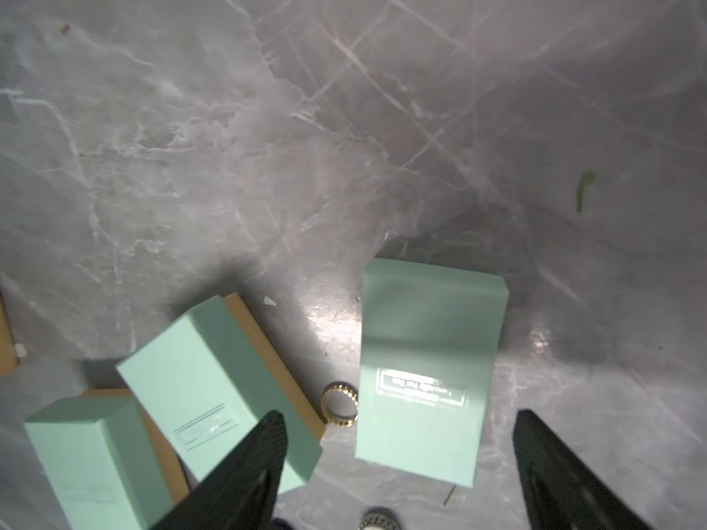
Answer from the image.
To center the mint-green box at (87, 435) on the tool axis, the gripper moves 146 mm left and 47 mm down.
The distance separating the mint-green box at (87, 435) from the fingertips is 156 mm.
